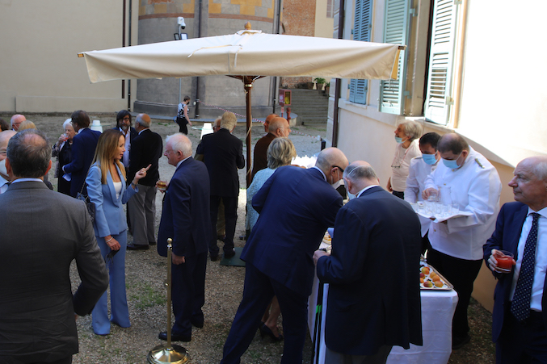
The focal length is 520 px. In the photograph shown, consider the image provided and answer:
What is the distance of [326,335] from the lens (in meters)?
3.28

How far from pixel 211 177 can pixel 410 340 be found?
3.51 meters

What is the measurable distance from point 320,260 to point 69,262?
4.86ft

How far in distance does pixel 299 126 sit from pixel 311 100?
3.82m

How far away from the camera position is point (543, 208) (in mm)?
3118

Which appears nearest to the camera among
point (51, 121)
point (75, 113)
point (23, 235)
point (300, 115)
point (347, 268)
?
point (23, 235)

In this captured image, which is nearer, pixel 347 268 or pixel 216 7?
pixel 347 268

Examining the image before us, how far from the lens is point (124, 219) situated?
14.5ft

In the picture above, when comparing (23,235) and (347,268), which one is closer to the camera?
(23,235)

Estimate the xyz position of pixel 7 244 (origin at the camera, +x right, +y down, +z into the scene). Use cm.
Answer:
(-122, 29, 229)

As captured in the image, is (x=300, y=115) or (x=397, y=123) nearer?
(x=397, y=123)

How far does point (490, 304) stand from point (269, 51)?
131 inches

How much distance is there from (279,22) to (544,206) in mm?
20954

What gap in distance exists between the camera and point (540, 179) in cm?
303

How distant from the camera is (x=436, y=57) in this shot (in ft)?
21.9

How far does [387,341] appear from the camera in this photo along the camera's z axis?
326 cm

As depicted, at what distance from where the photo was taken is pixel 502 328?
11.0ft

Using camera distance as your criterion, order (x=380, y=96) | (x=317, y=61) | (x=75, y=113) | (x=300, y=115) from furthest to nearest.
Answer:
(x=300, y=115) → (x=380, y=96) → (x=75, y=113) → (x=317, y=61)

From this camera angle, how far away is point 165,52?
4.82 m

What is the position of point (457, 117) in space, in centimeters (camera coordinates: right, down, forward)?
(202, -76, 622)

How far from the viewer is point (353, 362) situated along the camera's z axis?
3.36m

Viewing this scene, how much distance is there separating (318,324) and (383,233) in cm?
84

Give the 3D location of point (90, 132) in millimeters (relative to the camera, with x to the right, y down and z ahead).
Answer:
(-2130, -569, 5818)
